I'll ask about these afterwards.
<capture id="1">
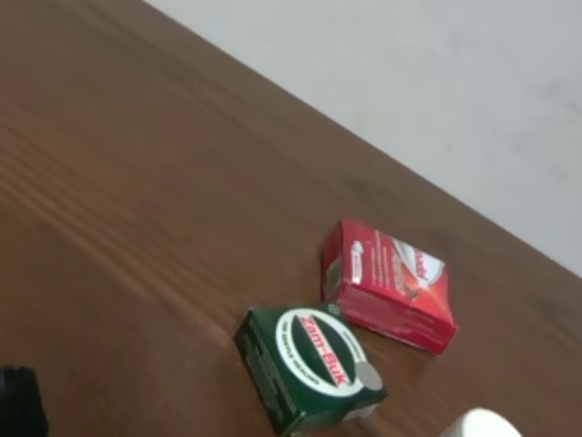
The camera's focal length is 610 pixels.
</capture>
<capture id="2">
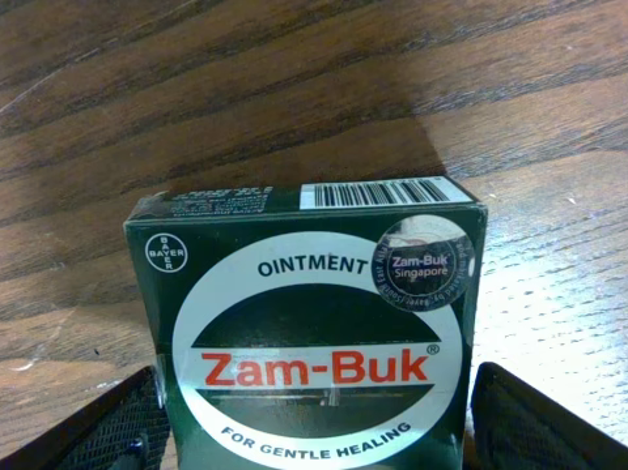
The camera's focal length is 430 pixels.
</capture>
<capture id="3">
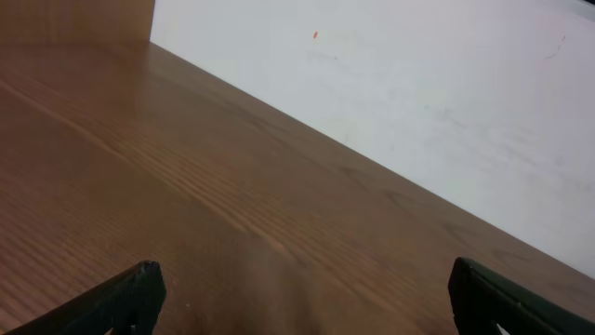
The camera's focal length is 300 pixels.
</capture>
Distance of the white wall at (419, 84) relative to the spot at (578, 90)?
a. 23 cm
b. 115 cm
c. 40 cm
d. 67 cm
a

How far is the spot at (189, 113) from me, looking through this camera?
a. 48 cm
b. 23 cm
a

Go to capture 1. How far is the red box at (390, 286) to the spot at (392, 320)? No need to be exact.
2 cm

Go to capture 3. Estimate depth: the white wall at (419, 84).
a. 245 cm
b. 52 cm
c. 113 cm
b

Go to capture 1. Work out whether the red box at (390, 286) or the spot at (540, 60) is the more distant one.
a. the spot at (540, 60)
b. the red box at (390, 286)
a

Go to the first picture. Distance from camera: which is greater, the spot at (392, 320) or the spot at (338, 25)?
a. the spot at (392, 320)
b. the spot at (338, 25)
b

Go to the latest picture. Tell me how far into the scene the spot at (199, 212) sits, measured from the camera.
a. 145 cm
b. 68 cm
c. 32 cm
c

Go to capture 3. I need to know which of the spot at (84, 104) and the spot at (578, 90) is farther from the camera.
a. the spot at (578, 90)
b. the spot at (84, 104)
a

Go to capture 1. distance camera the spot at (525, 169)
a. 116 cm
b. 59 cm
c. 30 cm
b

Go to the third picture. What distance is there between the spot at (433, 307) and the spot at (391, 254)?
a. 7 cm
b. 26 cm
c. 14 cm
a

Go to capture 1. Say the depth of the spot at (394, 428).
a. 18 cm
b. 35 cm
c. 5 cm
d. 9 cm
b

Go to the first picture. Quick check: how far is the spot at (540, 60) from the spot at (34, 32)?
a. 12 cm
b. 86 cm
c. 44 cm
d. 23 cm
c

